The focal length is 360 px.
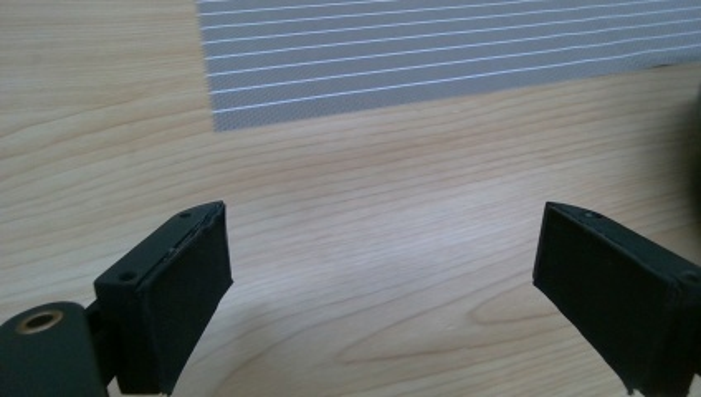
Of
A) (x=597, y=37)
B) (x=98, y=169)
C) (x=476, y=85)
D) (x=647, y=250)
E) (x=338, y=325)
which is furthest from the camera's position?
(x=597, y=37)

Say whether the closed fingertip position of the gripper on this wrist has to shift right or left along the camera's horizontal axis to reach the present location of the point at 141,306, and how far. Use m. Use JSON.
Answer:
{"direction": "left", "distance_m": 0.045}

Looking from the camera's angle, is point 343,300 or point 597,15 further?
point 597,15

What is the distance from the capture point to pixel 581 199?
0.17m

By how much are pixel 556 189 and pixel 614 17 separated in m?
0.17

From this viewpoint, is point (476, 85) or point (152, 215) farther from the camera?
point (476, 85)

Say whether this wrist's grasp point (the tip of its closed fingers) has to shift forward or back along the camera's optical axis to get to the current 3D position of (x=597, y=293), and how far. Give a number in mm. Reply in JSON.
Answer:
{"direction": "back", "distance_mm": 40}

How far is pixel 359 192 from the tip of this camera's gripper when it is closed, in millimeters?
43

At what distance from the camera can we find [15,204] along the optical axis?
0.14 m

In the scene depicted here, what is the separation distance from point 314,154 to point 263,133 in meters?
0.03

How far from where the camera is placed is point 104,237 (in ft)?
0.44

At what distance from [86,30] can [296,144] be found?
13.3 cm

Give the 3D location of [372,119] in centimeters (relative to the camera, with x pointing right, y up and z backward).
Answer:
(1.1, 3.9, -17.7)

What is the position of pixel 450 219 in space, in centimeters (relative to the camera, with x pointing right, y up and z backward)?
(4.3, -0.9, -15.4)

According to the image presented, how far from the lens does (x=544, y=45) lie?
22.4cm

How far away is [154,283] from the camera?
0.06 metres

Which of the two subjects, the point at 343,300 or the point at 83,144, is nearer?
the point at 343,300

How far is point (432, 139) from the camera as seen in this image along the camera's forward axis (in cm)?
17.4

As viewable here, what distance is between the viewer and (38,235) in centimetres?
13.1

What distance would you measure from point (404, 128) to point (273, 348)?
0.375ft

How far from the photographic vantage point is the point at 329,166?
160mm

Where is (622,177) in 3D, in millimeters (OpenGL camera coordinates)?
(134, 10, -176)

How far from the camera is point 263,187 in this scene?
151 mm

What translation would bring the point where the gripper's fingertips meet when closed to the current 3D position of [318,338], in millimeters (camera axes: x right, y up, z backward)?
(-21, -41, -10)

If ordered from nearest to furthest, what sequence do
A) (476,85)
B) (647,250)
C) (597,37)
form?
(647,250)
(476,85)
(597,37)

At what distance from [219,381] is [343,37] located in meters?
0.18

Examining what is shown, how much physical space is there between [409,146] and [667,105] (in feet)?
0.54
